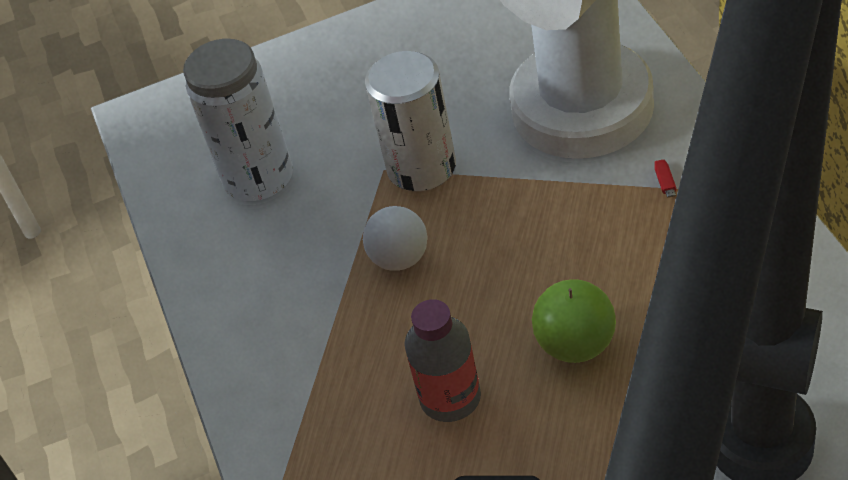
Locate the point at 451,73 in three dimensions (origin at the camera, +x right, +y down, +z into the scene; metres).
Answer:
(0.027, -0.166, 1.410)

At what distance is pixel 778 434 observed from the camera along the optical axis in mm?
1033

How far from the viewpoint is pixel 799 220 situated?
2.900ft

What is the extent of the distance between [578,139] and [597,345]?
9.30 inches

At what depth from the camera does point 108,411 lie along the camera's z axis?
205.0cm

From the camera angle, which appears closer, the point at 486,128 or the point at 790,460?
the point at 790,460

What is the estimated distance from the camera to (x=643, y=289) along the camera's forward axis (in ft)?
3.934

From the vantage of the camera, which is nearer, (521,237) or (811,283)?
(811,283)

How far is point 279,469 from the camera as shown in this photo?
3.729ft

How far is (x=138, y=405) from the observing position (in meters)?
2.049

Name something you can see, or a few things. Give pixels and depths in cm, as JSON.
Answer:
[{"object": "can", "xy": [411, 120], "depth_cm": 123.7}, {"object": "ball", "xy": [395, 238], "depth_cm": 121.2}]

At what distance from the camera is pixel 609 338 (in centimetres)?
113.4

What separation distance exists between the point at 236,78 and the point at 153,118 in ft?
0.780

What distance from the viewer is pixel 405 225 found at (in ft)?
3.989

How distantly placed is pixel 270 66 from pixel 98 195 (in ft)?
3.183

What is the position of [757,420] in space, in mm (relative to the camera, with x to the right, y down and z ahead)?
(240, 130, 1018)

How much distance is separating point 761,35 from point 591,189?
611mm

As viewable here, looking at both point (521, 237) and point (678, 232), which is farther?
point (521, 237)
